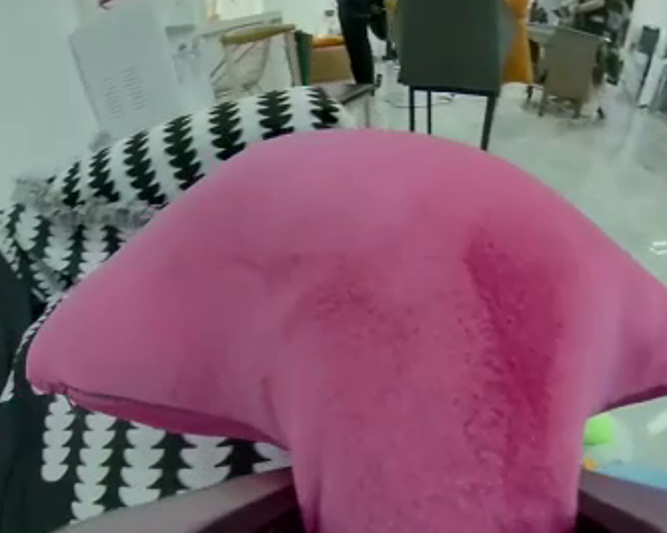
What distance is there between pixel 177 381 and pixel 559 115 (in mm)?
3126

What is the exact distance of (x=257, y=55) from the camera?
68.84 inches

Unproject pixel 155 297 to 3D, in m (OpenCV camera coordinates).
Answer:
(-0.069, 0.010, 0.117)

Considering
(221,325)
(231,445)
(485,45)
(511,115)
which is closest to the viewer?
(221,325)

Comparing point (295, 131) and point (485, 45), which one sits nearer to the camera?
point (295, 131)

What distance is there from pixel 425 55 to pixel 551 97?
196.4 centimetres

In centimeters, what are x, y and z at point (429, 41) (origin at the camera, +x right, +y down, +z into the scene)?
(28.3, -82.1, 94.1)

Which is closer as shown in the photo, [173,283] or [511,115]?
[173,283]

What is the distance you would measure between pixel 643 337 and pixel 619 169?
1989mm

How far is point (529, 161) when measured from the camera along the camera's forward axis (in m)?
1.371

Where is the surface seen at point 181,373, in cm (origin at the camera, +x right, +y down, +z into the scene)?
(-5.7, 3.6, 10.7)

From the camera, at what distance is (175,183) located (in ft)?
1.389

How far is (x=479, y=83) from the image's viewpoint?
0.986 metres

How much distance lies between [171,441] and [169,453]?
1.0cm

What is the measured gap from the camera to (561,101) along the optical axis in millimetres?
2096

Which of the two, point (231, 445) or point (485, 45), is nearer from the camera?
point (231, 445)

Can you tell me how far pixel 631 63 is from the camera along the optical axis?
2.692 m

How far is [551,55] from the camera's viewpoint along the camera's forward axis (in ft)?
5.928

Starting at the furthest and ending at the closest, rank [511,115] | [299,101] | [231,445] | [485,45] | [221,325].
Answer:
1. [511,115]
2. [485,45]
3. [299,101]
4. [231,445]
5. [221,325]

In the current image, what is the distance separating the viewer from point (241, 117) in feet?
1.312

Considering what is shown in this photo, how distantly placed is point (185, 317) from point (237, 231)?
0.035 metres

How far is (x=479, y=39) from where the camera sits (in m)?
0.864

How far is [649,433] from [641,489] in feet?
1.865
